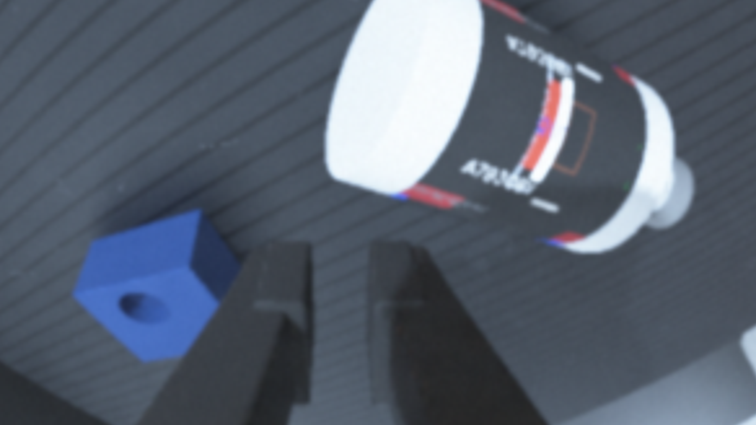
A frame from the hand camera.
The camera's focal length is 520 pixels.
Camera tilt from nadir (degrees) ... 44
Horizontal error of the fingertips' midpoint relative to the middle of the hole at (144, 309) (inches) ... 5.2
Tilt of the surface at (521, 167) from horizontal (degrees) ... 6
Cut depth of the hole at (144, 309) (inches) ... 0.4
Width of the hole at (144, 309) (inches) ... 0.9
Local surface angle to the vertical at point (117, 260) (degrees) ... 0
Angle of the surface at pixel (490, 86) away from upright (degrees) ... 55
